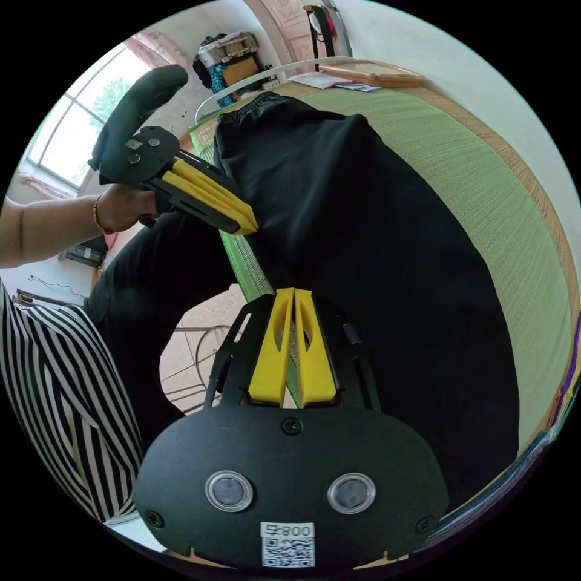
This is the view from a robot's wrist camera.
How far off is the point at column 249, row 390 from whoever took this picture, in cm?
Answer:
Looks like 6.1 centimetres.
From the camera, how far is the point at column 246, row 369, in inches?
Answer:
2.7 inches from the camera.
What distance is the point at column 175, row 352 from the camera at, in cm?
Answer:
101.6 centimetres, roughly.
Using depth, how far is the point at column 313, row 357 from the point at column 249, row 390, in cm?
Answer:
Best guess: 3.1 centimetres.
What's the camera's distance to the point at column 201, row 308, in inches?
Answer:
Estimated at 39.3 inches.
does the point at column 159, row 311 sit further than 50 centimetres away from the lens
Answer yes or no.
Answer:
no
